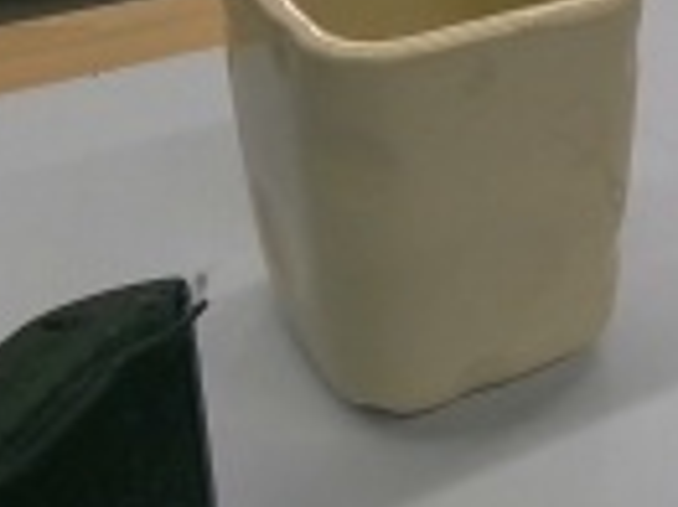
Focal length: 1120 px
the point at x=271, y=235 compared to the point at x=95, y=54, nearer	point at x=271, y=235
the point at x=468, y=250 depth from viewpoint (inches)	10.0
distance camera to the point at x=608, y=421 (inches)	11.0
